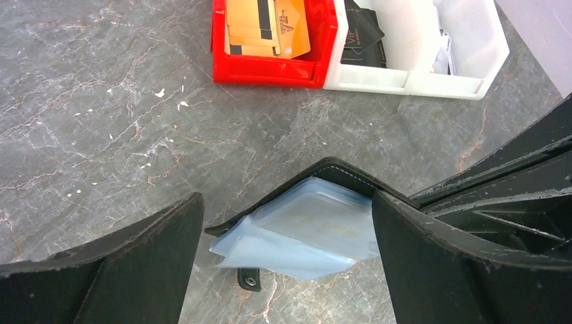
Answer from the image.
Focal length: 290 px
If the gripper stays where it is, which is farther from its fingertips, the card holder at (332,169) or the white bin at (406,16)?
The white bin.

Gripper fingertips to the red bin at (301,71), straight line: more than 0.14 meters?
Yes.

